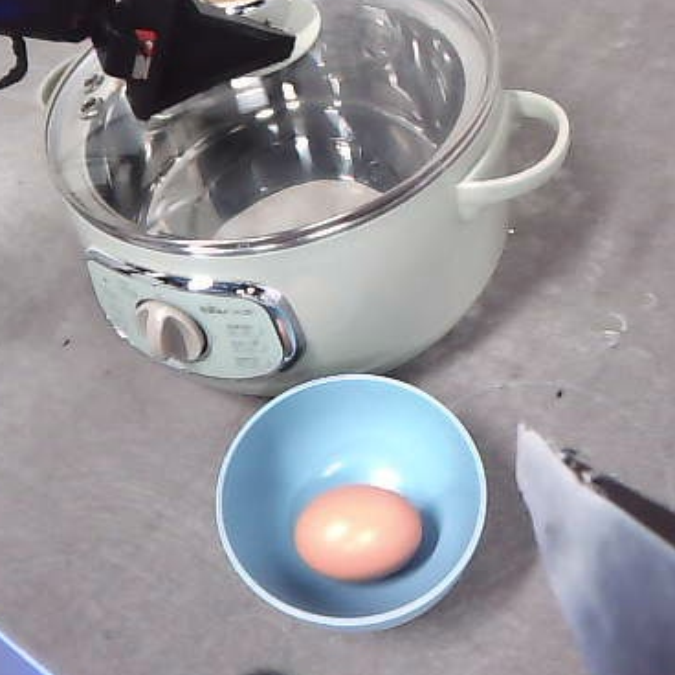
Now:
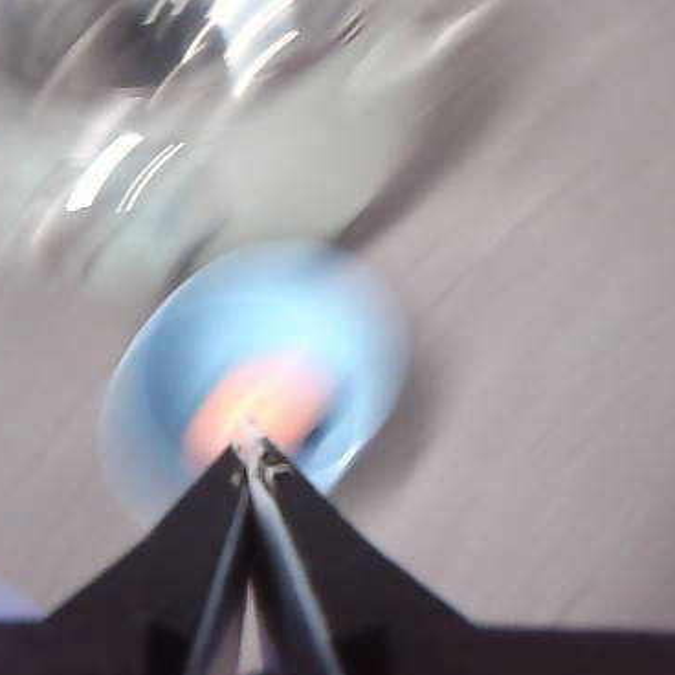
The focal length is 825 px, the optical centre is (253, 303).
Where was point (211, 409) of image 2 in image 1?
[310, 518]
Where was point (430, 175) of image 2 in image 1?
[530, 281]
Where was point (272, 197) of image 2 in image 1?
[374, 307]
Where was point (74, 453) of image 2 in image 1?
[171, 556]
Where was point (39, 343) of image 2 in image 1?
[139, 441]
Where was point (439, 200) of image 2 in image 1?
[541, 308]
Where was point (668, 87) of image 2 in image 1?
out of view
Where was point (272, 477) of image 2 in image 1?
on the gripper
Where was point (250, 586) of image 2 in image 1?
on the gripper
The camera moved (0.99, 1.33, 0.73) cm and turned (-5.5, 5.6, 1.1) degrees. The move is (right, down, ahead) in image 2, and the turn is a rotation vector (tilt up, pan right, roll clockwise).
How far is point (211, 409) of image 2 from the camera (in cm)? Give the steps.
In image 1: (310, 518)
Lens distortion: small
Without the rotation = (310, 518) rotated by (5.5, -5.6, -1.1) degrees = (232, 434)
Shift in y = 434 - 409 = 25 px
Pixels from centre = 434 - 303 = 131 px
Depth = (focal length * move down - pixels from centre * move ahead) / shift = (825 * 1.33 - 131 * 0.73) / 25 = (1097.25 - 95.63) / 25 = 1001.62 / 25 = 40.1 cm
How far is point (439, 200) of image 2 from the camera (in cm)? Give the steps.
In image 1: (541, 308)
Lens distortion: small
Without the rotation = (541, 308) rotated by (5.5, -5.6, -1.1) degrees = (454, 225)
Shift in y = 225 - 200 = 25 px
Pixels from centre = 225 - 303 = -78 px
Depth = (focal length * move down - pixels from centre * move ahead) / shift = (825 * 1.33 - (-78) * 0.73) / 25 = (1097.25 - (-56.94)) / 25 = 1154.19 / 25 = 46.2 cm
